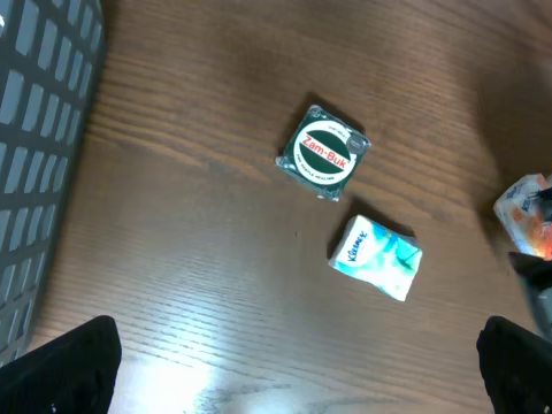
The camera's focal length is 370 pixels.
Does the grey lattice basket seen at <15, 50> lie closer than 10 inches to the tips of the claw? Write 1 for yes and 0 for no.
=> 1
